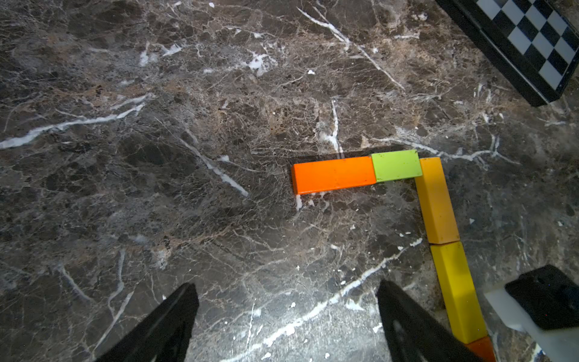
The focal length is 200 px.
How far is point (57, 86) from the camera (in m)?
0.188
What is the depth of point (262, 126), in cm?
22.0
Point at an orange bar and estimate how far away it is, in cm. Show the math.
Pixel: (330, 175)
Opposite edges: (292, 179), (374, 170)
Span in pixels = sqrt((374 - 292)**2 + (179 - 170)**2) = 82 px
True span ~ 9.0 cm
Distance from the camera = focal length * true span / span in pixels = 200 * 9.0 / 82 = 22.0 cm
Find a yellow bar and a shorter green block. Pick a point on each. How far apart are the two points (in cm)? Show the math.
Yellow bar: at (457, 285), depth ~ 21.4 cm
Shorter green block: at (397, 165), depth ~ 22.6 cm
Gap across the image ~ 13.3 cm
Depth gap = 22.6 - 21.4 = 1.2 cm
Distance = sqrt(gap across the image**2 + depth gap**2) = sqrt(13.3**2 + 1.2**2) = 13.4 cm
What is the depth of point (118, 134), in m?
0.191
